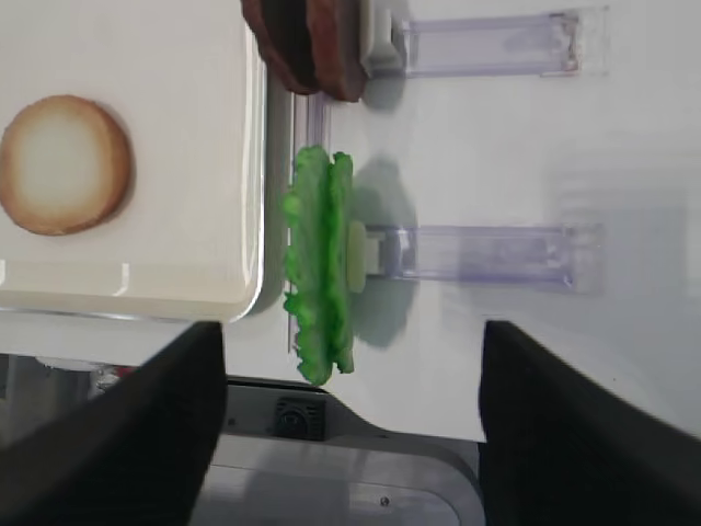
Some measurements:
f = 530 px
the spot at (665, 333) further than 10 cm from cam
yep
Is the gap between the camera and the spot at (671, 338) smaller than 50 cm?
yep
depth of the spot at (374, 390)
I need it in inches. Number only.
13.4
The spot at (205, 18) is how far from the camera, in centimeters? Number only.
35.9
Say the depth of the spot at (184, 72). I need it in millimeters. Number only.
362
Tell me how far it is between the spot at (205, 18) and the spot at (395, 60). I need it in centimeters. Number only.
13.6
